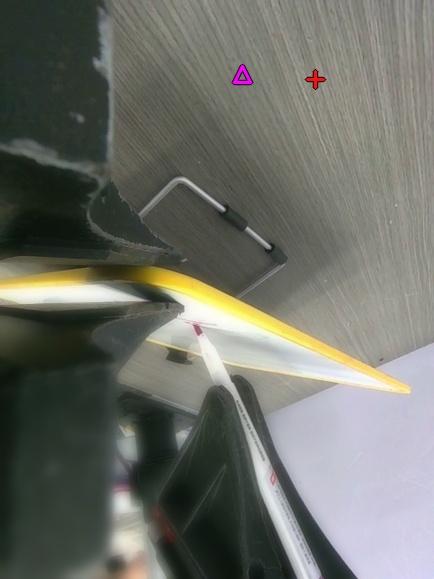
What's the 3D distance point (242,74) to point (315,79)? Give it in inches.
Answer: ~1.9 in
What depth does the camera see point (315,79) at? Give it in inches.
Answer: Point (315,79) sits about 8.7 in away.
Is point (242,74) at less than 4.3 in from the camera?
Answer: no
